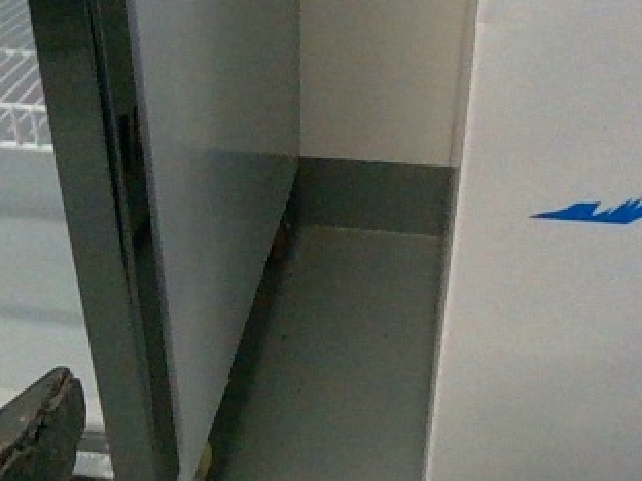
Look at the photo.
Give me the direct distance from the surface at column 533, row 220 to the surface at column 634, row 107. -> About 6.7 cm, straight-line.
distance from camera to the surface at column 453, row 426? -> Depth: 45.2 cm.
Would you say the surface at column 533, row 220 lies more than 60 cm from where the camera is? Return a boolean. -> false
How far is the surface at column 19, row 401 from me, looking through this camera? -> It's 9.1 cm away.
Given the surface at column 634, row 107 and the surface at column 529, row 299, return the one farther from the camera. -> The farther one is the surface at column 529, row 299.
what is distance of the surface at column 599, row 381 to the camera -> Depth: 41.4 cm.
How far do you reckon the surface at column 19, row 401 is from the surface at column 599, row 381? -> Around 37.0 cm, point to point.
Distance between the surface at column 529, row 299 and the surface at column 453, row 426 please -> Looks like 9.8 cm.
